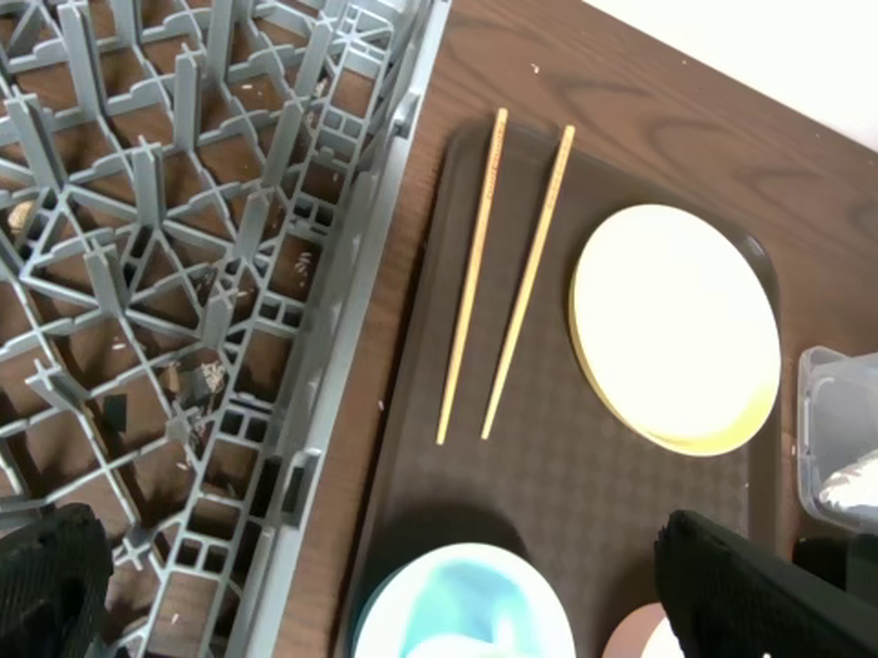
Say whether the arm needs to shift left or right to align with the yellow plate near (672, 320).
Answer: Right.
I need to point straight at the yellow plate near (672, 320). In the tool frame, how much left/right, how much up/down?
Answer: 22 centimeters to the right, 12 centimeters down.
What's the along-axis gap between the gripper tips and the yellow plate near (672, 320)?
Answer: 33 centimeters.
